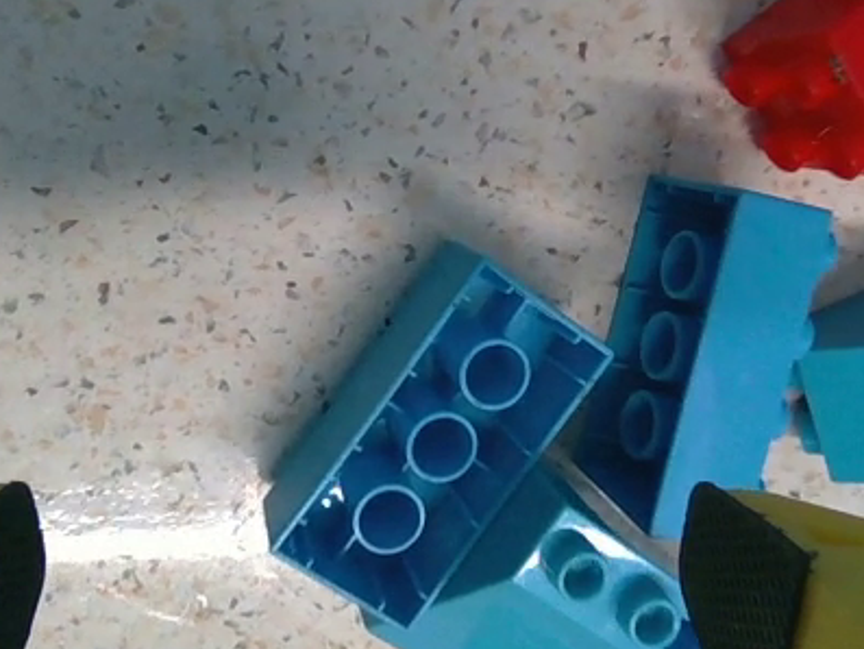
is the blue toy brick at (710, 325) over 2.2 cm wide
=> yes
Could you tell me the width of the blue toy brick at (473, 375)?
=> 3.6 cm
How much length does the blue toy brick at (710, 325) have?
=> 6.1 cm
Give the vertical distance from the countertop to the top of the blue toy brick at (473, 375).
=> 2.3 cm
